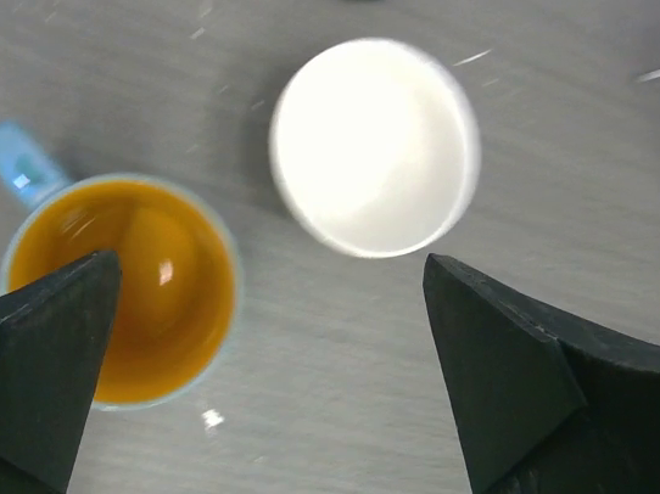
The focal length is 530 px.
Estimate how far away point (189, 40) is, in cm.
31.7
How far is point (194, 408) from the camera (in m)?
0.302
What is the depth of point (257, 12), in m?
0.330
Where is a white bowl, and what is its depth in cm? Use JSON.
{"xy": [374, 141], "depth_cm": 33.3}
